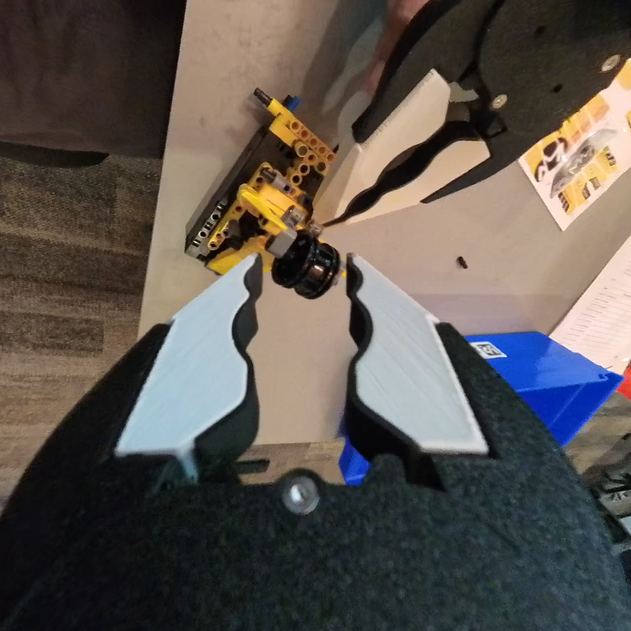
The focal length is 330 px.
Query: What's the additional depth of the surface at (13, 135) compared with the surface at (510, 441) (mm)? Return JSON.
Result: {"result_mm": 238}
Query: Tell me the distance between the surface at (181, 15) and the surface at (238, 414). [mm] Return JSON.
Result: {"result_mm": 366}
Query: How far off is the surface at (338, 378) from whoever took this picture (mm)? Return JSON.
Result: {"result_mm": 406}
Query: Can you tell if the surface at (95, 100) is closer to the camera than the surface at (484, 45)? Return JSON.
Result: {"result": false}
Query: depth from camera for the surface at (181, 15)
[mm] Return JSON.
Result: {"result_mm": 267}
